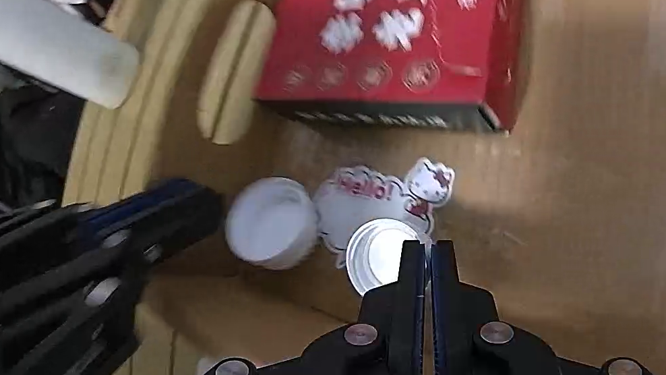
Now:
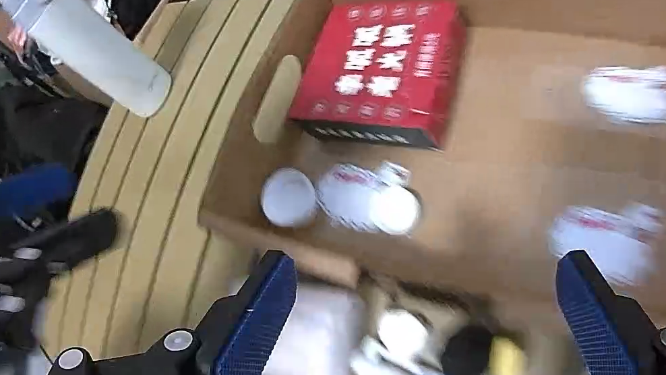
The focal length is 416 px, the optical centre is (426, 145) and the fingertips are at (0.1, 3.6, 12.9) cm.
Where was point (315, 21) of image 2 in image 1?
out of view
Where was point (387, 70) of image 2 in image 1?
[402, 4]
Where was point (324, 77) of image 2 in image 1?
[303, 27]
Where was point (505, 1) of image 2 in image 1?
out of view
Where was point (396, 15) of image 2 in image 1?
out of view
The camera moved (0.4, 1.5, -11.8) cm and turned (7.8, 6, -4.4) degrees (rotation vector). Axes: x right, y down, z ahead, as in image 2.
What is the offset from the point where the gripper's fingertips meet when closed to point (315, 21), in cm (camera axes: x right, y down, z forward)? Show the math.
Match in image 1: out of view, so can't triangulate
Estimated depth ≈ 30.8 cm
Right of the camera ≈ -8.7 cm
Down from the camera ≈ -9.7 cm
From the fingertips = (right, down, depth) - fingertips = (-8.7, -9.7, 30.8) - (0.1, 3.6, 12.9) = (-8.8, -13.3, 17.9) cm
Would closing now pinch that exact spot? no
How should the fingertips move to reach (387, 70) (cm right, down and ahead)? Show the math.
Match in image 1: (402, 4)
Lens distortion: small
Corrected for the turn = (402, 4) rotated by (-7.8, -6, 4.4) degrees = (368, 61)
Shift in x = 368 - 387 = -19 px
Pixels from centre = 368 - 426 = -58 px
Depth = (focal length · move right - pixels from centre · move ahead) / shift = (416 · 0.4 - (-58) · (-11.8)) / (-19) = (166.4 - 684.4) / (-19) = -518 / (-19) = 27.3 cm
Right of the camera = (x - centre x) · depth / focal length = (387 - 426) · 27.3 / 416 = -2.6 cm
Down from the camera = (y - centre y) · depth / focal length = (70 - 145) · 27.3 / 416 = -4.9 cm
From the fingertips = (right, down, depth) - fingertips = (-2.6, -4.9, 27.3) - (0.1, 3.6, 12.9) = (-2.7, -8.5, 14.4) cm
Would closing now pinch that exact spot? no
